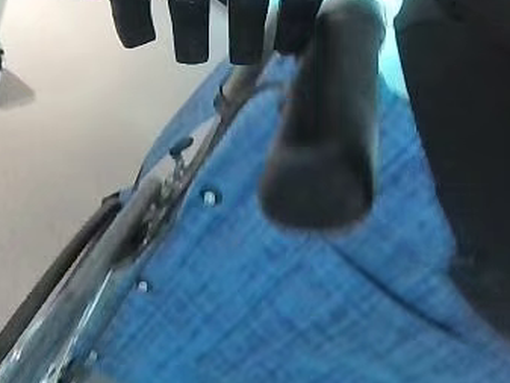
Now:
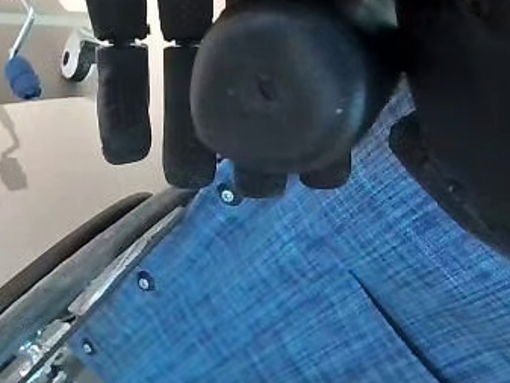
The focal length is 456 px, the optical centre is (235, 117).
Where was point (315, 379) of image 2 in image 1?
[307, 328]
